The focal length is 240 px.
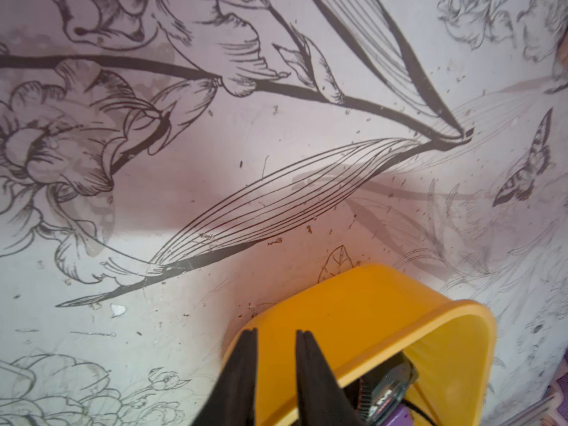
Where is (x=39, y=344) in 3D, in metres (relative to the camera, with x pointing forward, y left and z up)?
(0.107, 0.111, -0.056)

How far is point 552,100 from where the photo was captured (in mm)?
205

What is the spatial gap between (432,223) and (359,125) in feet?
0.348

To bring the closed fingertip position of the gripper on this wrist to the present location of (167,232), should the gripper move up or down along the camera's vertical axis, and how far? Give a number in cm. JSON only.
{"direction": "up", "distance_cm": 4.0}

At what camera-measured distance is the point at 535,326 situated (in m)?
0.349

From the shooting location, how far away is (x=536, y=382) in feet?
1.421

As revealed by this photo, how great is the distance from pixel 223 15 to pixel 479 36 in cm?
16.3

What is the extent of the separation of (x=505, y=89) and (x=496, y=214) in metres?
0.103

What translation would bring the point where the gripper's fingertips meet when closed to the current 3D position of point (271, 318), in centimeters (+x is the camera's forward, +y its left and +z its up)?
(4.5, 0.6, -0.9)

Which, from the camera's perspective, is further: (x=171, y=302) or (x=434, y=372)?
(x=434, y=372)

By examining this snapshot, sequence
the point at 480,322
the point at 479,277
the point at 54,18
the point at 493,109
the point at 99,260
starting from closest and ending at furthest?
the point at 54,18 < the point at 99,260 < the point at 480,322 < the point at 493,109 < the point at 479,277

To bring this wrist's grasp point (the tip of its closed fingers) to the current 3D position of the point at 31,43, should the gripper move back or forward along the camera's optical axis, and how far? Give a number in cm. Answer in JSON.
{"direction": "back", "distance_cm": 1.7}

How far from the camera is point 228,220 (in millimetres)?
123

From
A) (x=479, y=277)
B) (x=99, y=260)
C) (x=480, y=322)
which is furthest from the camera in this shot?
(x=479, y=277)

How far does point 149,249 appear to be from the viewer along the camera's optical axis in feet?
0.371

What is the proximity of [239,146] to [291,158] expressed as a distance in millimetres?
29

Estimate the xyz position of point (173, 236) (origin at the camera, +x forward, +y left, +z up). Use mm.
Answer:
(115, 54, -11)

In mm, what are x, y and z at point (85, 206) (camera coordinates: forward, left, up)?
(98, 83, 3)

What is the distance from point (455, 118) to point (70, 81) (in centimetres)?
21.4

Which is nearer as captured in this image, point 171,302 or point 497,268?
point 171,302

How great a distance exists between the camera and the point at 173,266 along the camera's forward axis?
4.71 inches

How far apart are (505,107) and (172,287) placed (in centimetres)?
25.9

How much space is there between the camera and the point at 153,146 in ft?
0.333

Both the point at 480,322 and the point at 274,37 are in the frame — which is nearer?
the point at 274,37

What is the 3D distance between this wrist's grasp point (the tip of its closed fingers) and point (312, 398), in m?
0.037

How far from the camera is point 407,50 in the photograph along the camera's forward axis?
0.447ft

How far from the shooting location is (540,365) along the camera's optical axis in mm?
412
